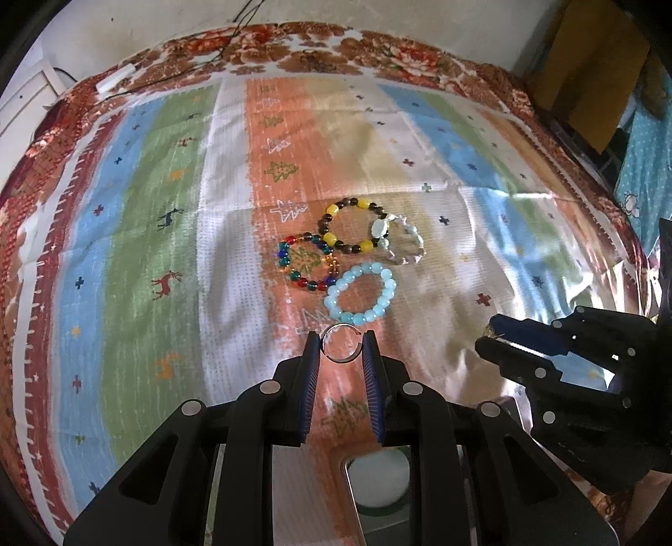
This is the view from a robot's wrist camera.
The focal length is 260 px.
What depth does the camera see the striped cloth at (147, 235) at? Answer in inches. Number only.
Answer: 9.1
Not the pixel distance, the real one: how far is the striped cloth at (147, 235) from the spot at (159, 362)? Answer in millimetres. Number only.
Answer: 147
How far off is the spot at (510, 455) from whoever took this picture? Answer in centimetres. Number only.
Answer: 4.9
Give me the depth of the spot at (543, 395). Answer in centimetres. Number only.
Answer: 8.9
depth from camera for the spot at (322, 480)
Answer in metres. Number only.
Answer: 0.163
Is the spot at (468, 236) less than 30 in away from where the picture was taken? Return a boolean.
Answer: True
